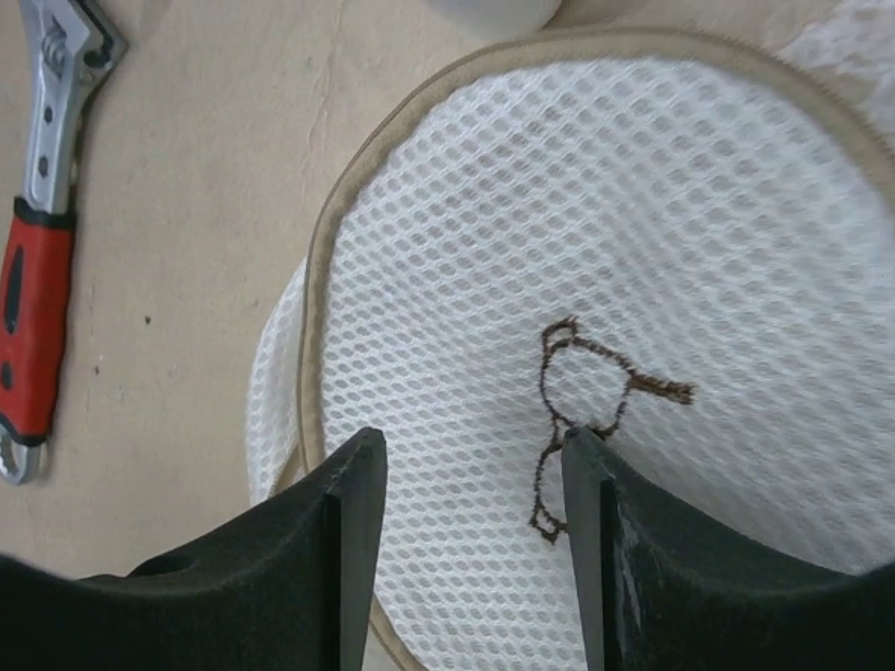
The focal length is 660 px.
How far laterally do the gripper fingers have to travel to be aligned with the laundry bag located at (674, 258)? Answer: 0.039 metres to the right.
